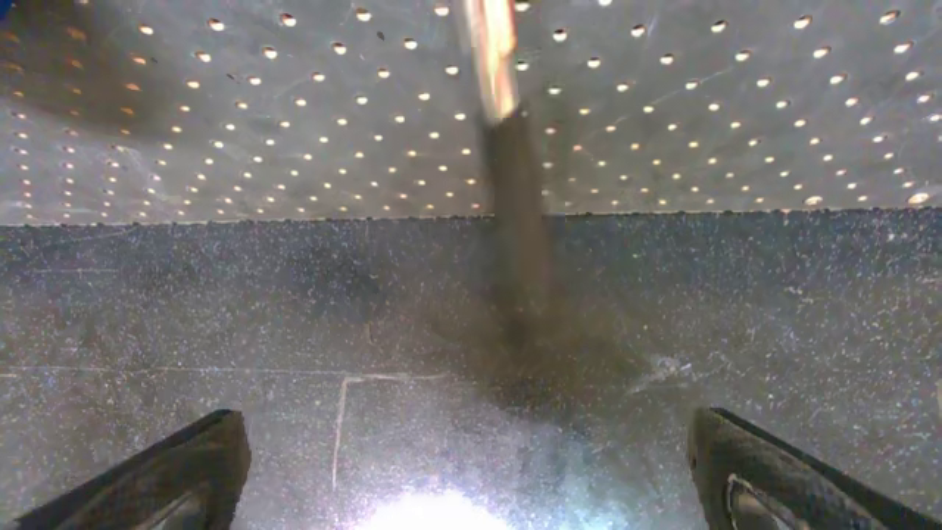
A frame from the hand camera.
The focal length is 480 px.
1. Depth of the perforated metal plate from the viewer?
around 20.8 cm
